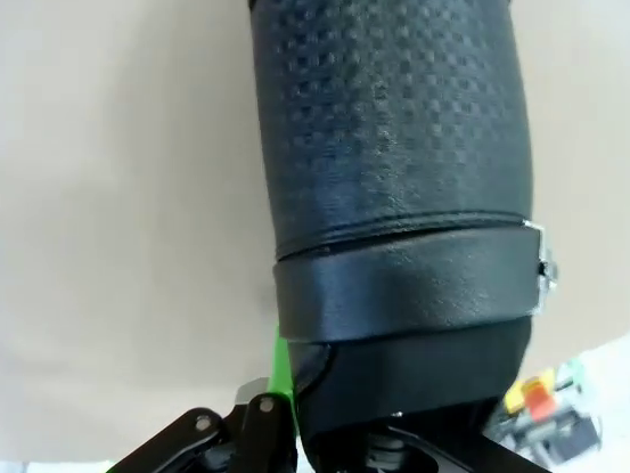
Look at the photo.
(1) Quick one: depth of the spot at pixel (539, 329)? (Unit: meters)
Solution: Looks like 0.257 m.
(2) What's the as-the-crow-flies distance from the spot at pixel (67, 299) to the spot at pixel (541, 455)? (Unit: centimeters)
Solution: They're about 85.8 cm apart.
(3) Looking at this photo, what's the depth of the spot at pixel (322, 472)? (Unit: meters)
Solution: It's 0.082 m away.
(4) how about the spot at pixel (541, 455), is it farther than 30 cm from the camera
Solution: Yes.
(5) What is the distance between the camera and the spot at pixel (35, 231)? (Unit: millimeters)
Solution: Somewhere near 155 mm.
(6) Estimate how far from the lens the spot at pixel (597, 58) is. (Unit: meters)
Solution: About 0.149 m.
